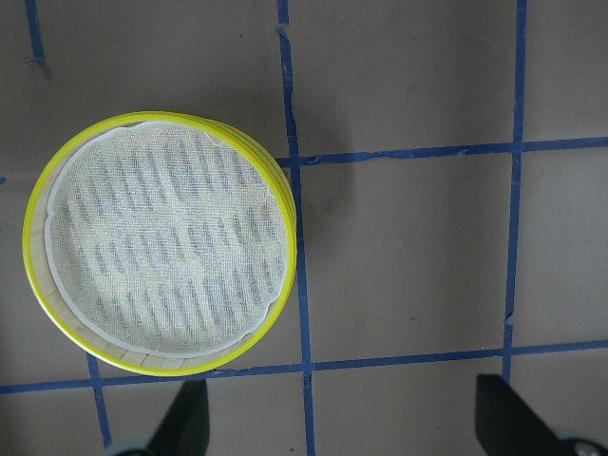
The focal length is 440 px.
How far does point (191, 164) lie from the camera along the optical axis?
0.373m

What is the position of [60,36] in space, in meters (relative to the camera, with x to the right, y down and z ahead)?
(-0.239, -0.186, 0.427)

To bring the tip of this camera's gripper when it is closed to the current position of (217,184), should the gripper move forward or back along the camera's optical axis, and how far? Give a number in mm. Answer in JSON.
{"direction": "forward", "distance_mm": 217}

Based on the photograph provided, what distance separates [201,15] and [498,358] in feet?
1.621

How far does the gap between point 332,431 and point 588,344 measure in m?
0.320

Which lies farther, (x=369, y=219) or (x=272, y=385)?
(x=272, y=385)

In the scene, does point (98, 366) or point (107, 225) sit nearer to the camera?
point (107, 225)

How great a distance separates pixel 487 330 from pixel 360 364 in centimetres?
15.2

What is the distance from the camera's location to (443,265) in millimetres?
491

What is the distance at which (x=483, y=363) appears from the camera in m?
0.520

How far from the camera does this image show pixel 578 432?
546mm

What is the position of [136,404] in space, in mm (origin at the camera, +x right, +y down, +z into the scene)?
(-199, 207, 518)

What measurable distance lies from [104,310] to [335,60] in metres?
0.322

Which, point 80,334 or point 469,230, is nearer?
point 80,334

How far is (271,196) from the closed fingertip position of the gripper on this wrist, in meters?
0.231

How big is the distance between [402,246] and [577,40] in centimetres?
27.1

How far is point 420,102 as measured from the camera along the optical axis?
1.480 ft

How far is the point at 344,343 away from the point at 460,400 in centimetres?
16.1

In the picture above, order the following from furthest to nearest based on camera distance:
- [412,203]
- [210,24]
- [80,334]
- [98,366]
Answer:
[98,366], [412,203], [210,24], [80,334]

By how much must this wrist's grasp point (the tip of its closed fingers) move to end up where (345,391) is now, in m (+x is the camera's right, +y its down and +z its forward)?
(0.035, 0.136, 0.362)

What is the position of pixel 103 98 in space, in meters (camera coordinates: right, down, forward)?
(-0.203, -0.130, 0.441)

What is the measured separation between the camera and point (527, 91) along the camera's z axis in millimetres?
452

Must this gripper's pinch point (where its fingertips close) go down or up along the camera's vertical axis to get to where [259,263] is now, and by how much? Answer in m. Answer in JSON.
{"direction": "up", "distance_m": 0.026}

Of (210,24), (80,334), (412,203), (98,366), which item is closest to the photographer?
(80,334)

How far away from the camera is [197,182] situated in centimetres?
37.6

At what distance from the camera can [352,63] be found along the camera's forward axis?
0.441m

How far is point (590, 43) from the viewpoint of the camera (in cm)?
44.3
